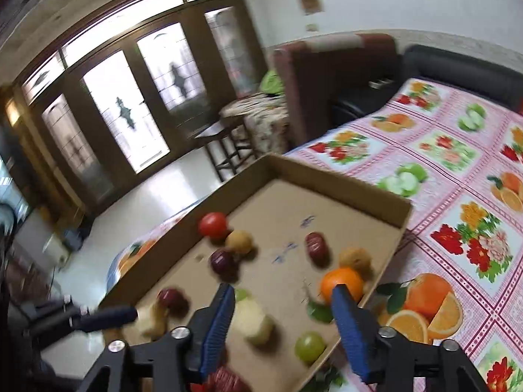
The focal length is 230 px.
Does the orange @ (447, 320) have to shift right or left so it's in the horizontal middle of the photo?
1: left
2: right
1
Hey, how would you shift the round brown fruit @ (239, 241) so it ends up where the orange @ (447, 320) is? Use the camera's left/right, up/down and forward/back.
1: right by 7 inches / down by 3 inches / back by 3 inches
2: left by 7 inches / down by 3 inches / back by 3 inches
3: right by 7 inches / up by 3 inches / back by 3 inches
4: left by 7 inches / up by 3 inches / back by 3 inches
1
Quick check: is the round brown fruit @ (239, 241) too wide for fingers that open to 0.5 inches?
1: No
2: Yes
2
